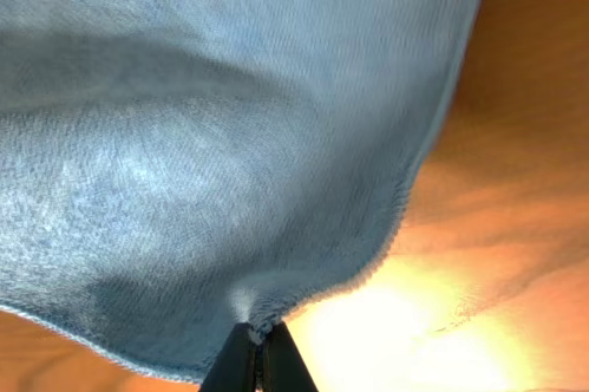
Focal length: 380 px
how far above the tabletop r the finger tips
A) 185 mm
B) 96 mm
B
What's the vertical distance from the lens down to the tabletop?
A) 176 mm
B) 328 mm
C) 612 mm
A
